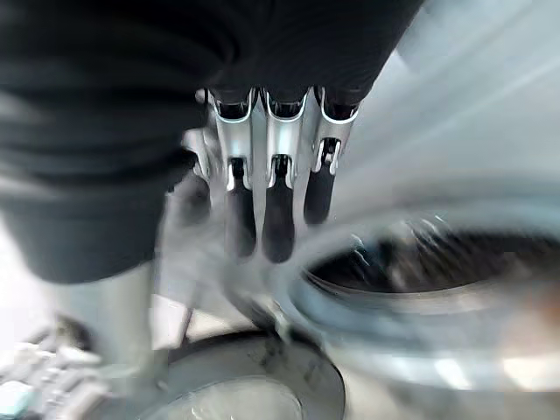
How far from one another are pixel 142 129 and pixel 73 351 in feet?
0.363

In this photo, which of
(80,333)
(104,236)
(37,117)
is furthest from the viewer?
(80,333)

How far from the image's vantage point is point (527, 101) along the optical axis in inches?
5.87

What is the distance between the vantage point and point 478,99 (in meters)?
0.155

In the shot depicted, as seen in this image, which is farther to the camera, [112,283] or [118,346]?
[118,346]

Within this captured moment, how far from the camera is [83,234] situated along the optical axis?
71mm

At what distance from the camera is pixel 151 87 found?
5.5 cm

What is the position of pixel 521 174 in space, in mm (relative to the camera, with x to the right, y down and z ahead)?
(167, -32, 180)

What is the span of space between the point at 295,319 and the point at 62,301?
0.362m

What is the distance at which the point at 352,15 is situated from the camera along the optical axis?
6.2 centimetres

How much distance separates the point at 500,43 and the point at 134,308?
209 mm

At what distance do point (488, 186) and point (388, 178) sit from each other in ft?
0.218

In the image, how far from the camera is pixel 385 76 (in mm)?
151

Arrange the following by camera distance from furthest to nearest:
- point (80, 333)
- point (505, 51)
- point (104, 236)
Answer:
point (505, 51) > point (80, 333) > point (104, 236)

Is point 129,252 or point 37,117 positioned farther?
point 129,252

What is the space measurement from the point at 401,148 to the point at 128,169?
174mm

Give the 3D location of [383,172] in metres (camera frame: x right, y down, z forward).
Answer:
(0.085, -0.036, 0.199)

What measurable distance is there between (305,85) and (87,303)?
9.9cm

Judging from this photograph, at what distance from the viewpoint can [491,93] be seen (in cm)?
15.1

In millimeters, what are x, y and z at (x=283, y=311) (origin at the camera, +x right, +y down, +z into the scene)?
(25, 131, 405)

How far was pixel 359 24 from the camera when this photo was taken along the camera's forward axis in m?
0.064

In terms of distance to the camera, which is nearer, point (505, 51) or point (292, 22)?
point (292, 22)

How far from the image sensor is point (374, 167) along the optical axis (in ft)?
0.646
